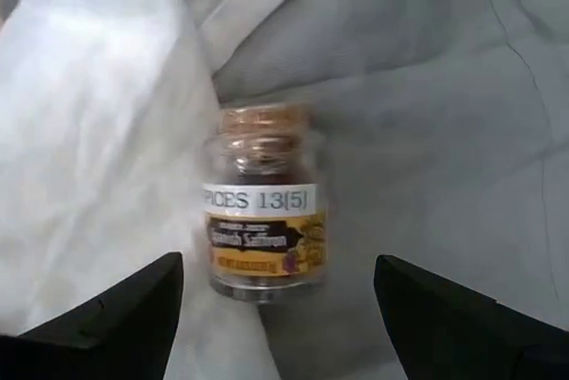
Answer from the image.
### Okay, and how long is the white printed label?
3.5 centimetres

### What's the z-distance of the white printed label from the camera?
11.1 centimetres

### Tell me how far it is between the grey cloth at [446, 84] and the white printed label at [287, 200].
8.8 centimetres

### How far away does the grey cloth at [446, 84] sit from the point where this was shot?
14.3 centimetres

